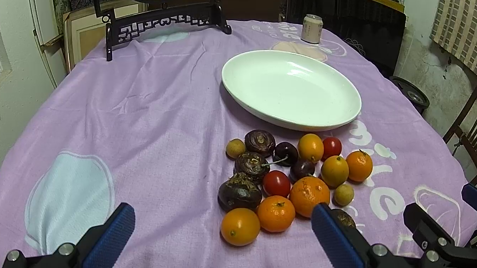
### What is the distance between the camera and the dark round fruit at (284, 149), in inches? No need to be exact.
10 inches

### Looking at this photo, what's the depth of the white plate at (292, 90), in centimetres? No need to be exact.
38 centimetres

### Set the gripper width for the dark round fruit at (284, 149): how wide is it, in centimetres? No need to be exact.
3 centimetres

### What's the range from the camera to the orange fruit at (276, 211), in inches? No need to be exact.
8 inches

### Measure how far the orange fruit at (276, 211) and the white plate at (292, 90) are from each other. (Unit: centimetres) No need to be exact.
26 centimetres

